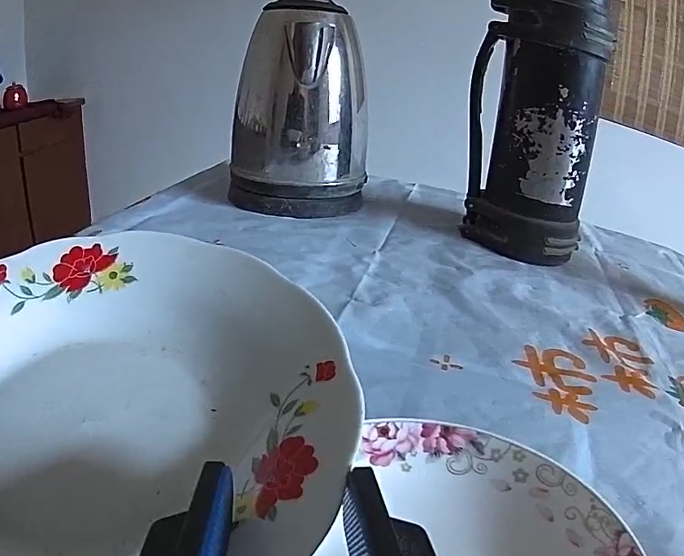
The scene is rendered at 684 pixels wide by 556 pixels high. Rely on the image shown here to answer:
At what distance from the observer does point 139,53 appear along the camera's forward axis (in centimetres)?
192.0

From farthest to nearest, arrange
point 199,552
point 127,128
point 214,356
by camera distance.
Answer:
point 127,128
point 214,356
point 199,552

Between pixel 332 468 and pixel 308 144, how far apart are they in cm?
45.0

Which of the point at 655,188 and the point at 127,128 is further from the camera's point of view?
the point at 127,128

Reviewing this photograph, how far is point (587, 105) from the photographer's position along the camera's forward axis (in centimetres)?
43.0

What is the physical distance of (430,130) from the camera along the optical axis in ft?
5.674

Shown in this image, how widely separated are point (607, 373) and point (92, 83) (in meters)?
2.412

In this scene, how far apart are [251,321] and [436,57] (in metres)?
1.693

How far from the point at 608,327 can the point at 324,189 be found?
0.321 meters

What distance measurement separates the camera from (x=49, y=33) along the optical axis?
198.8 cm

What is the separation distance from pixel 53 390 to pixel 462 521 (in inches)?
6.76

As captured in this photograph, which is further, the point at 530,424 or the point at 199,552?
the point at 530,424

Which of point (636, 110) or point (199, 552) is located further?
point (636, 110)

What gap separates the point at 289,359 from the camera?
161mm

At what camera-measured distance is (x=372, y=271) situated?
42.7 cm

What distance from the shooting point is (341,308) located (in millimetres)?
363

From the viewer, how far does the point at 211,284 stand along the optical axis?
0.613 feet

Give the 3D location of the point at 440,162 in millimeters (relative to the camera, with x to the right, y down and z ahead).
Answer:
(362, -422, 1769)

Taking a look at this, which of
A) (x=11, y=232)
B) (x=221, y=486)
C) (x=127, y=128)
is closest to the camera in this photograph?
(x=221, y=486)

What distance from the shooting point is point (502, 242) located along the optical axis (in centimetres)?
50.1

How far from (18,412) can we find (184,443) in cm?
6.5

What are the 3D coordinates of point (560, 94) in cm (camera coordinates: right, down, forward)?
(21.1, -18.0, 42.5)

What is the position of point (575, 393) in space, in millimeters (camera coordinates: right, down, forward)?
(155, 70, 296)
